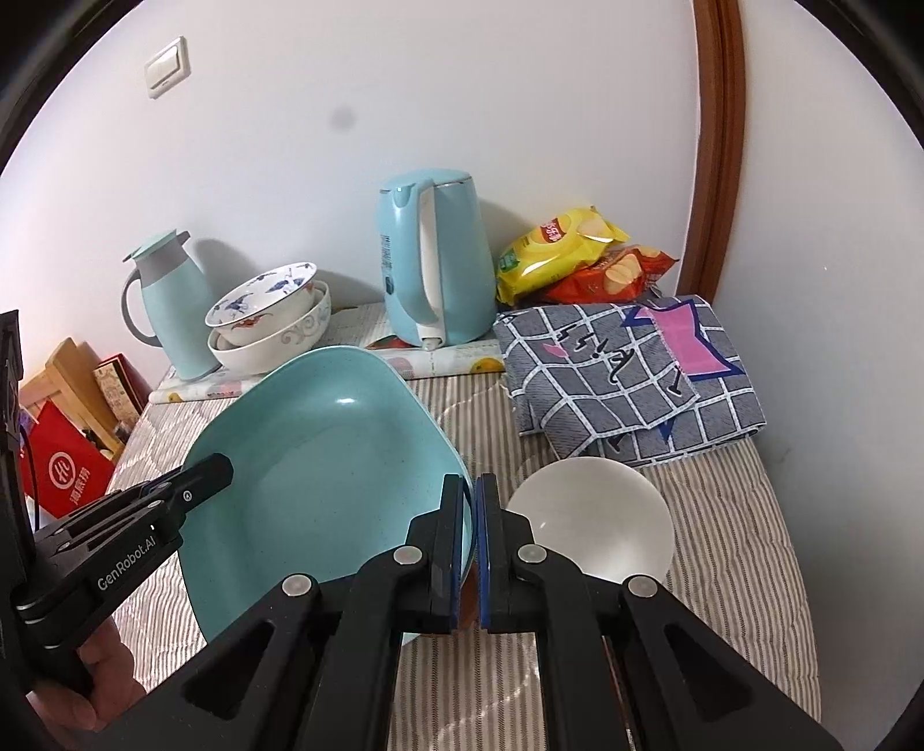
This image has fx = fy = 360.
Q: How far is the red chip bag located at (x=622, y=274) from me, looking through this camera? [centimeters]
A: 34.8 centimetres
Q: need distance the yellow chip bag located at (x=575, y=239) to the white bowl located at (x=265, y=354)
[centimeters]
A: 40.6 centimetres
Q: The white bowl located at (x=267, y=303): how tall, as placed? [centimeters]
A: 11.3 centimetres
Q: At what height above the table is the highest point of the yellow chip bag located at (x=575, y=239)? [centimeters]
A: 13.3 centimetres
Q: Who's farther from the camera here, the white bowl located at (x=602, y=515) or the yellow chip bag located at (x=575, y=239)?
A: The yellow chip bag
